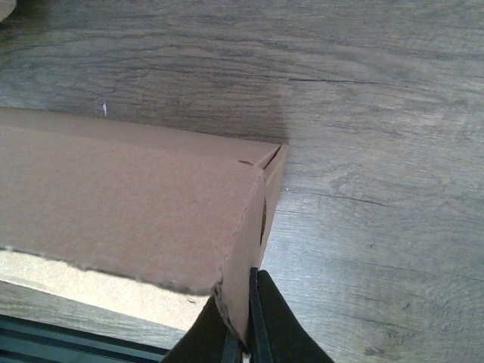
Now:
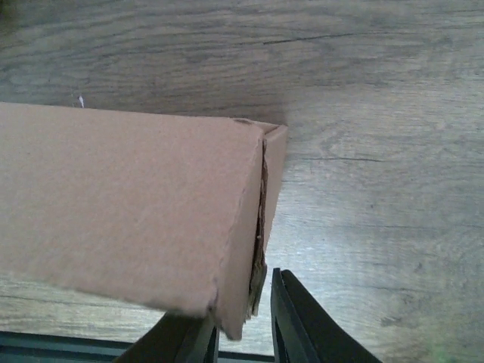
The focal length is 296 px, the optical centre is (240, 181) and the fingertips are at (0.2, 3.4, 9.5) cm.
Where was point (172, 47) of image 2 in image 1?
[200, 69]
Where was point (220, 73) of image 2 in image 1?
[243, 102]
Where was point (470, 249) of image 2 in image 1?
[456, 296]
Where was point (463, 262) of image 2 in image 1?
[448, 307]
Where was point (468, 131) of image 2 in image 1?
[470, 189]
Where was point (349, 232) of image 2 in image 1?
[346, 266]
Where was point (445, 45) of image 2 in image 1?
[461, 107]
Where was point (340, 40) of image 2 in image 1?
[363, 87]
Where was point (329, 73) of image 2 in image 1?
[348, 117]
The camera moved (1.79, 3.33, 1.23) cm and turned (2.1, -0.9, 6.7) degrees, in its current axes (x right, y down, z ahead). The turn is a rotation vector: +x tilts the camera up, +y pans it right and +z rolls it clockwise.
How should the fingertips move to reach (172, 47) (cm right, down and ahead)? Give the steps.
In image 1: (200, 69)
Lens distortion: small
Corrected for the turn = (200, 69) rotated by (-2.1, 0.9, -6.7) degrees = (193, 87)
Disparity in y = 87 - 47 = 40 px
Pixels from centre = 87 - 181 = -94 px
Depth = (focal length · move down - pixels from centre · move ahead) / disparity = (296 · 3.33 - (-94) · 1.23) / 40 = (985.68 - (-115.62)) / 40 = 1101.3 / 40 = 27.5 cm
Right of the camera ≈ -6.4 cm
Down from the camera ≈ -12.6 cm
Offset = (right, down, depth) - fingertips = (-6.4, -12.6, 27.5) - (0.2, 3.4, 9.5) = (-6.6, -16.0, 18.0) cm
Between the fingers? no
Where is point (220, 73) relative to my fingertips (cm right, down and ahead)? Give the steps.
In image 1: (243, 102)
Lens distortion: small
Corrected for the turn = (243, 102) rotated by (-2.1, 0.9, -6.7) degrees = (239, 113)
Disparity in y = 113 - 73 = 40 px
Pixels from centre = 113 - 181 = -68 px
Depth = (focal length · move down - pixels from centre · move ahead) / disparity = (296 · 3.33 - (-68) · 1.23) / 40 = (985.68 - (-83.64)) / 40 = 1069.32 / 40 = 26.7 cm
Right of the camera = (x - centre x) · depth / focal length = (220 - 240) · 26.7 / 296 = -1.8 cm
Down from the camera = (y - centre y) · depth / focal length = (73 - 181) · 26.7 / 296 = -9.7 cm
Offset = (right, down, depth) - fingertips = (-1.8, -9.7, 26.7) - (0.2, 3.4, 9.5) = (-2.0, -13.1, 17.2) cm
Between the fingers? no
